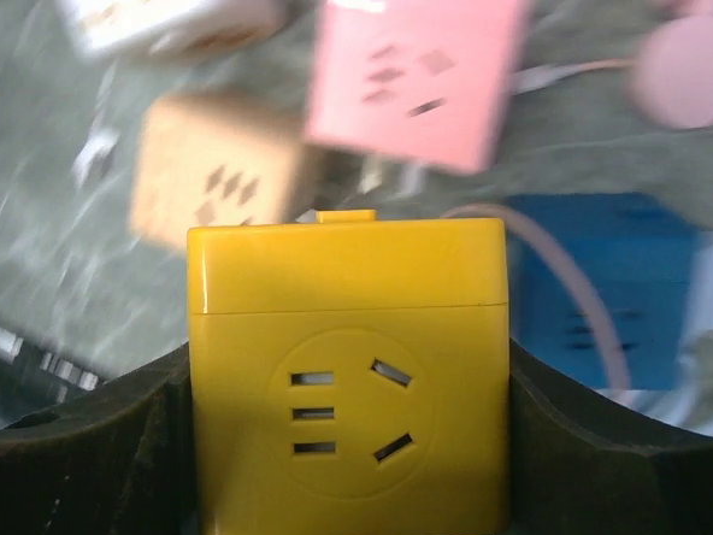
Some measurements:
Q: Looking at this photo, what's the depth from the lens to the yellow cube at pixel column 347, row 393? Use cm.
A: ~9.5 cm
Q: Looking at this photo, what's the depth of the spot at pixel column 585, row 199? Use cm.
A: ~21.2 cm
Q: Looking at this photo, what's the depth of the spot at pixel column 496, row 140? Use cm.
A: ~21.7 cm
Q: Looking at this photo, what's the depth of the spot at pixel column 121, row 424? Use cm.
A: ~7.4 cm
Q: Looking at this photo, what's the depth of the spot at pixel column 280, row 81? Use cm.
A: ~22.5 cm
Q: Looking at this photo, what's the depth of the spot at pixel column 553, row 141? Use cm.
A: ~21.3 cm
